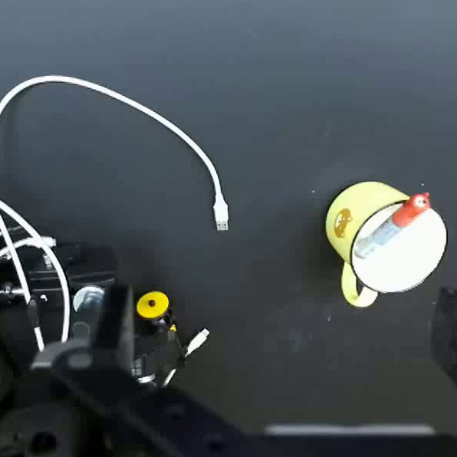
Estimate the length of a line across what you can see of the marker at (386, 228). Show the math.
Physical span ≈ 8.4 cm
Endpoints: (355, 254), (429, 195)
Span in the image = √((429 − 355)² + (254 − 195)²) = 95 px
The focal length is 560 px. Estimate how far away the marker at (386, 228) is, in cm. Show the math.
Depth = focal length × physical span / span in the image = 560 × 8.4 / 95 = 49.5 cm
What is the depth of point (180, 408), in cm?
9.3
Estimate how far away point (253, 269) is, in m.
0.625
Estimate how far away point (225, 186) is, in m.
0.583
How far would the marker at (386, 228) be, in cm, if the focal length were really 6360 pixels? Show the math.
Depth = focal length × physical span / span in the image = 6360 × 8.4 / 95 = 562.4 cm
